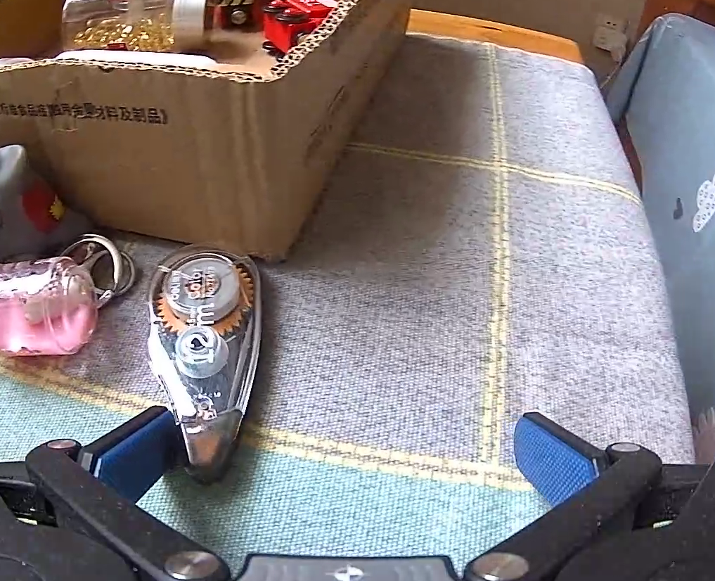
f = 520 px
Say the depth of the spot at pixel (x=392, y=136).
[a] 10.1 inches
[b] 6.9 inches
a
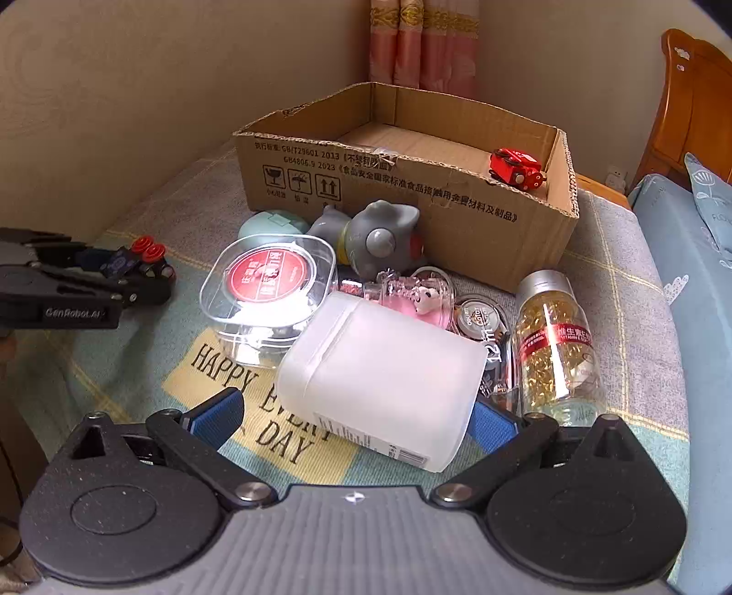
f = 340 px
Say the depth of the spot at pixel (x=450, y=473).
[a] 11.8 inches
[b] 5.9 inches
b
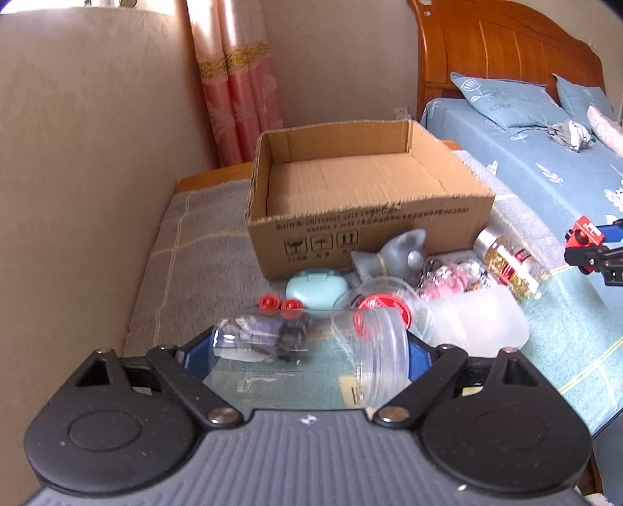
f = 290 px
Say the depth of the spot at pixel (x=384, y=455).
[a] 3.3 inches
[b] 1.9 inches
b
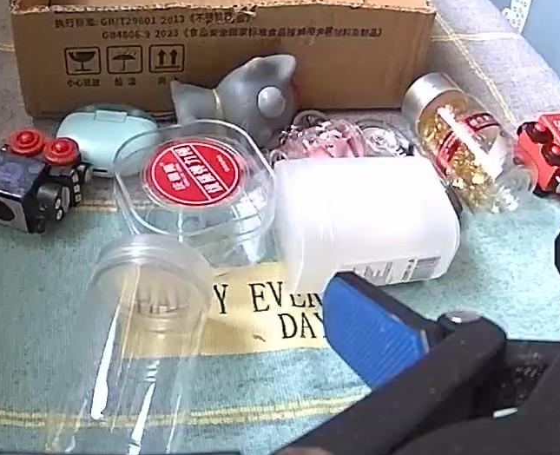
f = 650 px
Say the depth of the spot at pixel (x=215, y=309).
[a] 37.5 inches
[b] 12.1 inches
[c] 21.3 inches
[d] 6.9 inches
b
